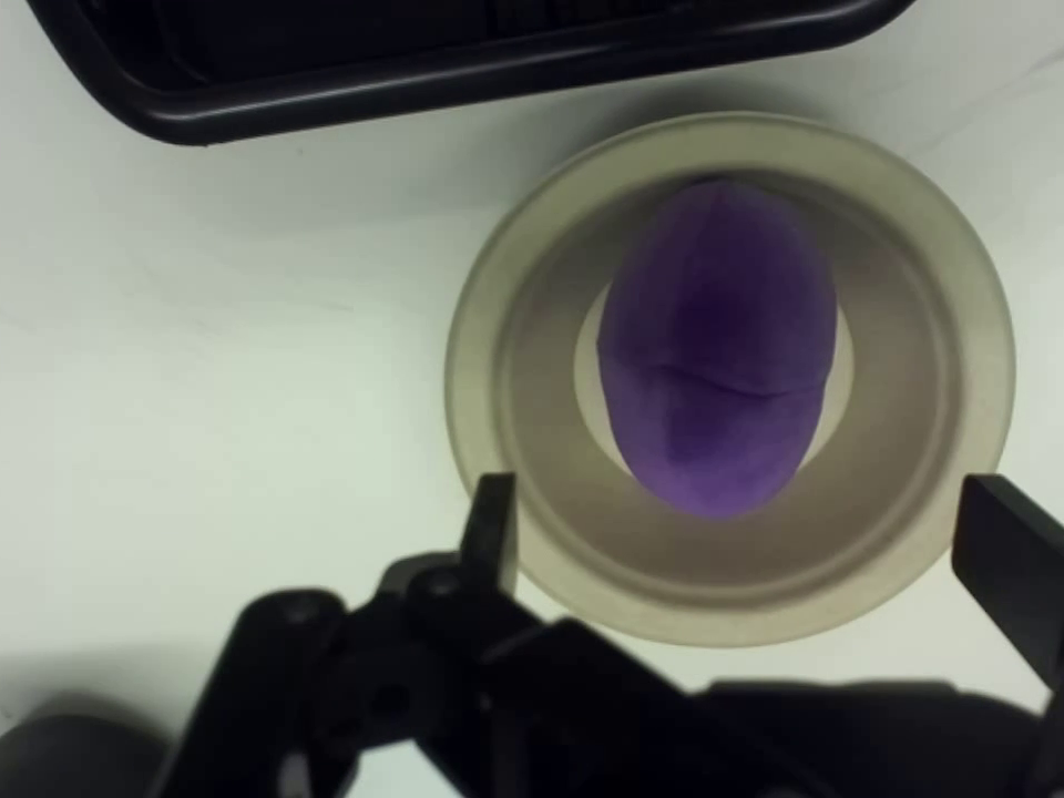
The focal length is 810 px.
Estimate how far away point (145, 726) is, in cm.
33.6
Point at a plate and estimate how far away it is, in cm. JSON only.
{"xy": [480, 365], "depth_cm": 24.3}
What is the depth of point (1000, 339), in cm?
22.4
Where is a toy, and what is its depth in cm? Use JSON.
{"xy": [717, 344], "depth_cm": 18.9}
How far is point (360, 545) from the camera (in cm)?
29.8
